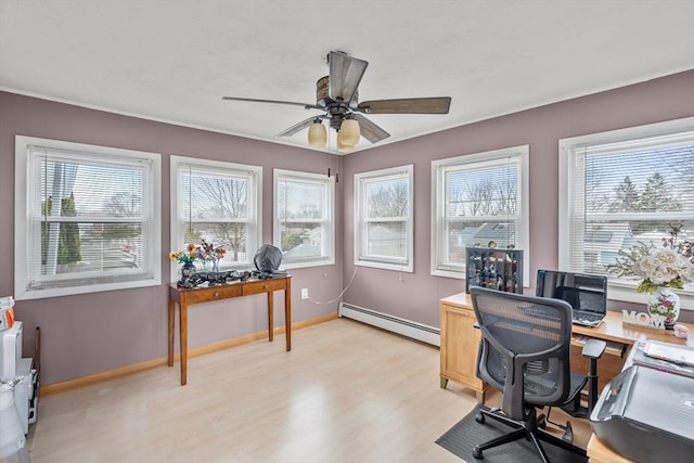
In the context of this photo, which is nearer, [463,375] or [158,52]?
[158,52]

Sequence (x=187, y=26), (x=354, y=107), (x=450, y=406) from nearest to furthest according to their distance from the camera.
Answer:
(x=187, y=26) < (x=354, y=107) < (x=450, y=406)

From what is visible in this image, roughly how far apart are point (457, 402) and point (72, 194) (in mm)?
3600

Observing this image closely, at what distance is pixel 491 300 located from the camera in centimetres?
188

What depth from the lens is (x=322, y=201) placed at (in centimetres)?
461

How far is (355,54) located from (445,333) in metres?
2.22

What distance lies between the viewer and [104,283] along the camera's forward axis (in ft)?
9.65

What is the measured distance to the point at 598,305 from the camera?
2.28 m

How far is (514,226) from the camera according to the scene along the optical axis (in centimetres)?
307

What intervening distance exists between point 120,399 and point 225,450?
1183 mm

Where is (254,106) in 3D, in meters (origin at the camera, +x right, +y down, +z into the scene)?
(-0.81, -1.10, 2.89)

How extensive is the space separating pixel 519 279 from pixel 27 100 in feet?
13.7

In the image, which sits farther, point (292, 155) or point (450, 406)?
point (292, 155)

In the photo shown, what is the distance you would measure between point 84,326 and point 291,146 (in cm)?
281

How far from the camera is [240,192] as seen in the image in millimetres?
3814

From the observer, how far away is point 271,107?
2.92 m

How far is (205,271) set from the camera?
3.31 metres

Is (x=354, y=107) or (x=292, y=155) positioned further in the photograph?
(x=292, y=155)

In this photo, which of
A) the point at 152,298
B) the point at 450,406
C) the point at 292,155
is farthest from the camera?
the point at 292,155

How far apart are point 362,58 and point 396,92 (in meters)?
0.59

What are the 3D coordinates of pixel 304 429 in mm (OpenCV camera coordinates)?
(-291, 1349, 2234)

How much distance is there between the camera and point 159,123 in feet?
10.6

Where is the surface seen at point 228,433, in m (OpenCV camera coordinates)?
(-0.79, 1.35, 2.20)
